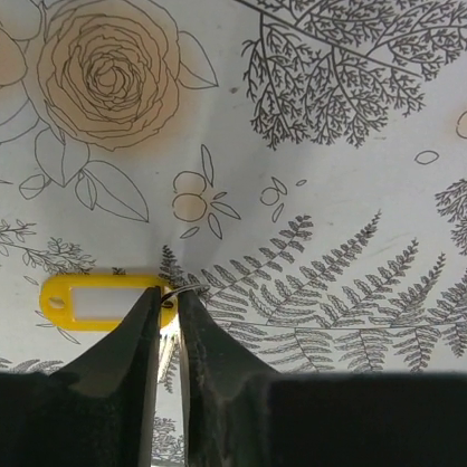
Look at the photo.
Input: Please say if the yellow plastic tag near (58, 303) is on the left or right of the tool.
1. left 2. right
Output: 1.
